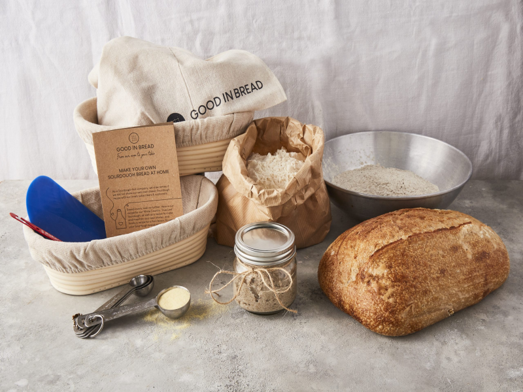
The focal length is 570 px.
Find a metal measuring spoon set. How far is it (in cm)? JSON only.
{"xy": [117, 310], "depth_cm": 63.2}
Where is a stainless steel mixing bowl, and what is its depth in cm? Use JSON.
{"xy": [397, 157], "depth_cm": 89.8}
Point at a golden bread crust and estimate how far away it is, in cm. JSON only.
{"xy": [412, 268], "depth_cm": 60.8}
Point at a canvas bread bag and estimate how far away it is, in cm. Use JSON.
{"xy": [175, 91], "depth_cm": 73.0}
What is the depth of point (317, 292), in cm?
68.3
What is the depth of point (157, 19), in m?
0.865
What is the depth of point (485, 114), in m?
0.893
